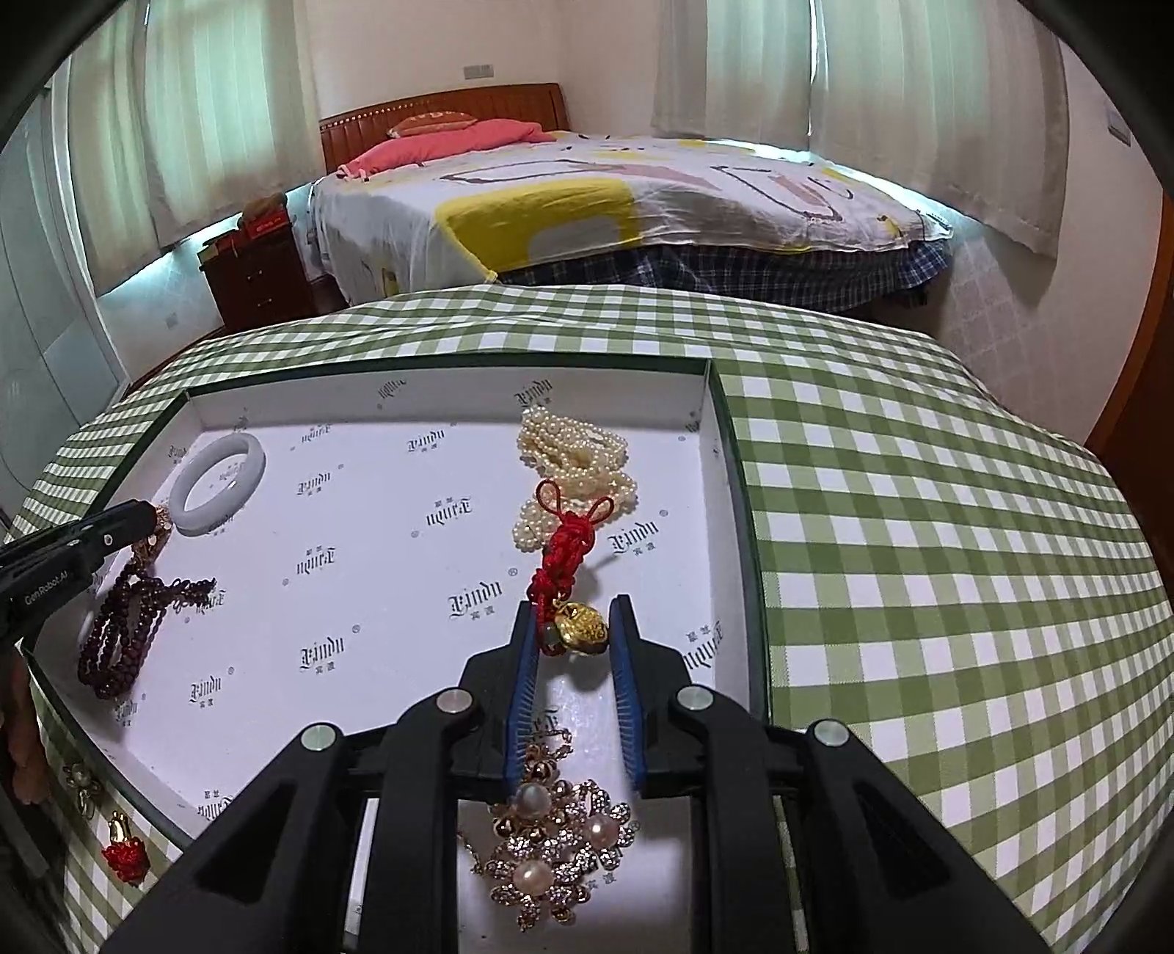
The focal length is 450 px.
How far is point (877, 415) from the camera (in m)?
0.20
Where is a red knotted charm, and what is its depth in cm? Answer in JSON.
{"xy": [552, 584], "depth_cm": 12.5}
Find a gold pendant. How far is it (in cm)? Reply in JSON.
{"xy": [580, 627], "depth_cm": 11.8}
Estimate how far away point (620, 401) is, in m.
0.19
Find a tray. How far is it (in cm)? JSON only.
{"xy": [373, 564], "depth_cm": 15.8}
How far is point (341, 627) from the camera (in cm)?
14.0
